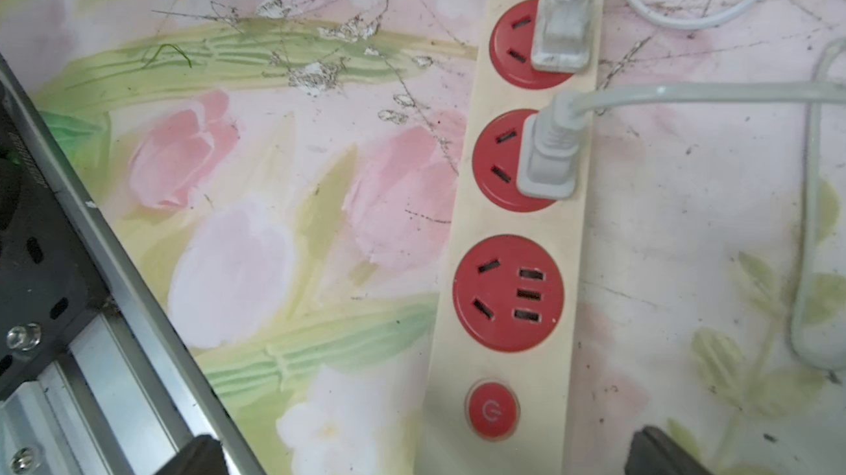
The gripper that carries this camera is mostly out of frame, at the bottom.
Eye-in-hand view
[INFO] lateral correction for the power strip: Right.
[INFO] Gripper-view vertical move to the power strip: Down.
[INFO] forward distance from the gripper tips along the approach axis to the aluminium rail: 8.7 centimeters.
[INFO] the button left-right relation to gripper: Right.
